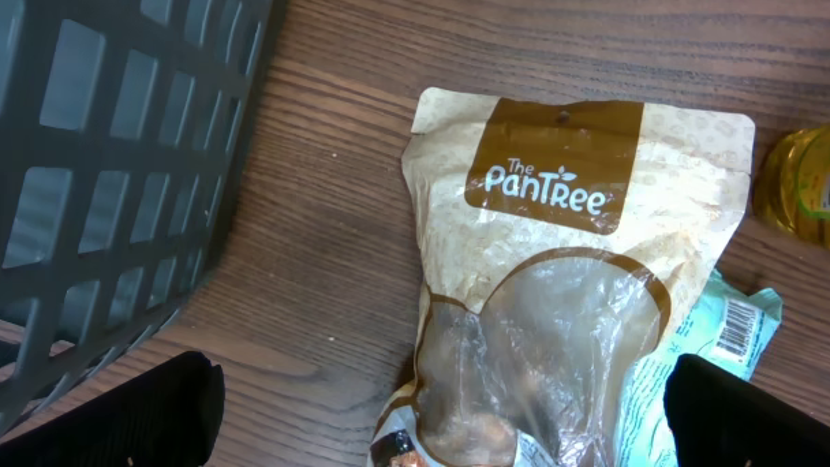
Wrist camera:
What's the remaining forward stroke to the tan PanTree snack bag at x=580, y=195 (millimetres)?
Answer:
roughly 109 millimetres
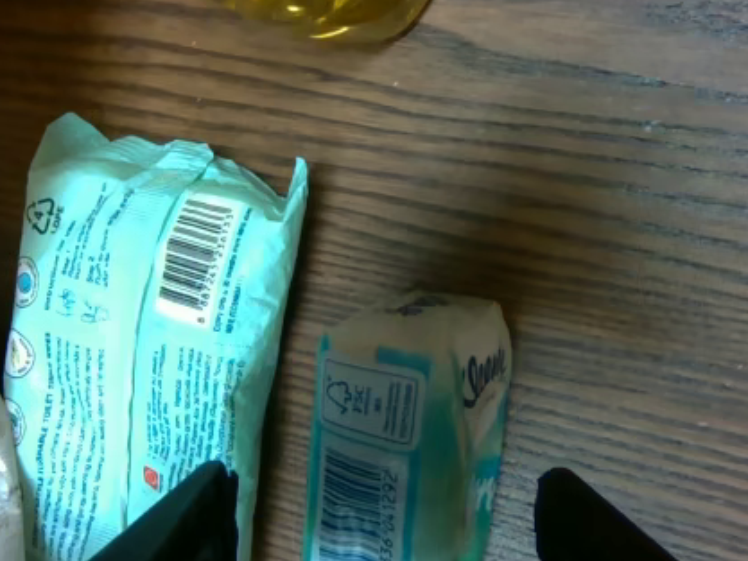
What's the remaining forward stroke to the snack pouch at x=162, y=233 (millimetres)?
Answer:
roughly 54 millimetres
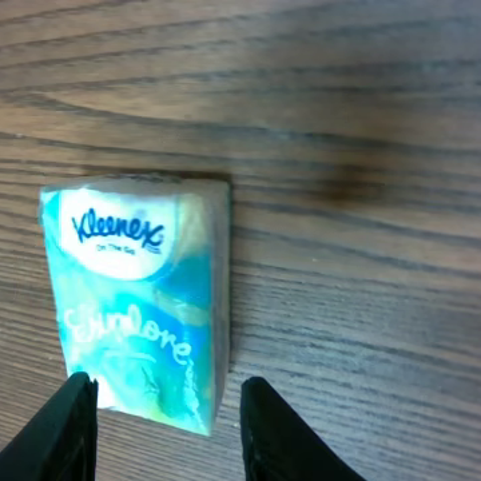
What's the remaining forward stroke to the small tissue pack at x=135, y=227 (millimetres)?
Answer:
roughly 35 millimetres
